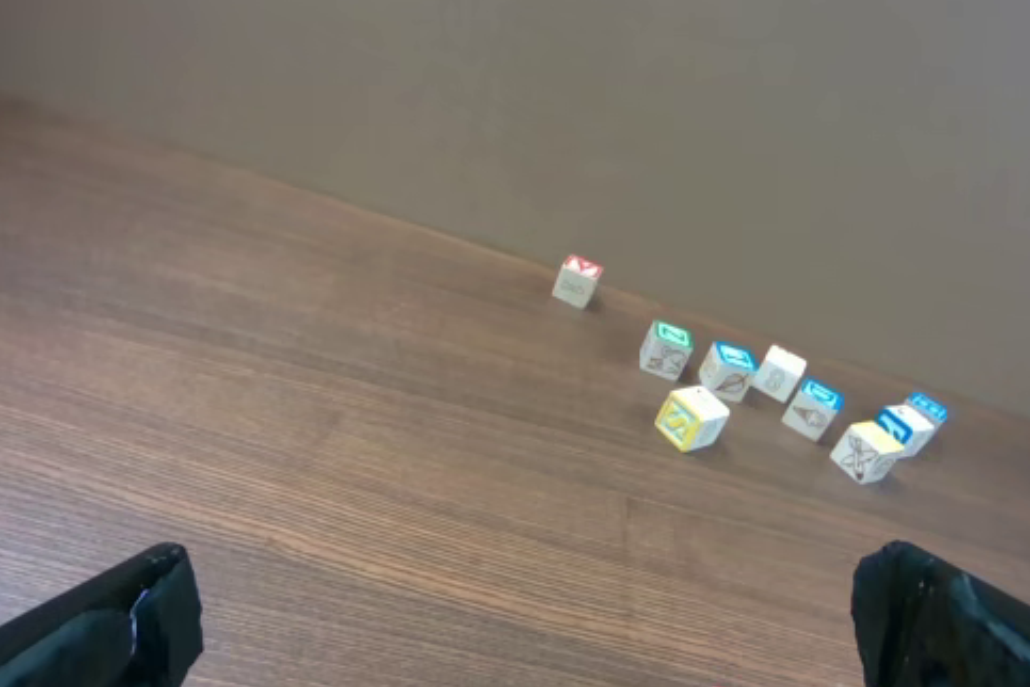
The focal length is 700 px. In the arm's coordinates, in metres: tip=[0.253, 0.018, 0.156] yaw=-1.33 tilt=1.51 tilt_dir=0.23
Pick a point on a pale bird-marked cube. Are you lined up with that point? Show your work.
Pale bird-marked cube: at (691, 419)
Going straight down, the gripper lands: below the picture
Gap right in the picture ≈ 0.147 m
Gap up in the picture ≈ 0.287 m
Picture right, in the arm's axes = (cos(yaw), sin(yaw)) = (cos(-1.33), sin(-1.33)) = (0.238, -0.971)
Picture up, in the arm's axes = (-sin(yaw), cos(yaw)) = (0.971, 0.238)
Move = gap right × picture right + gap up × picture up = 0.147 × (0.238, -0.971) + 0.287 × (0.971, 0.238) = (0.314, -0.074) m
New position = tip + move = (0.253, 0.018) + (0.314, -0.074) = (0.567, -0.056) m
Distance to move = √(0.314² + (-0.074)²) = 0.323 m
Lined up (within 0.02 m)? 0.323 ≥ 0.02, so no
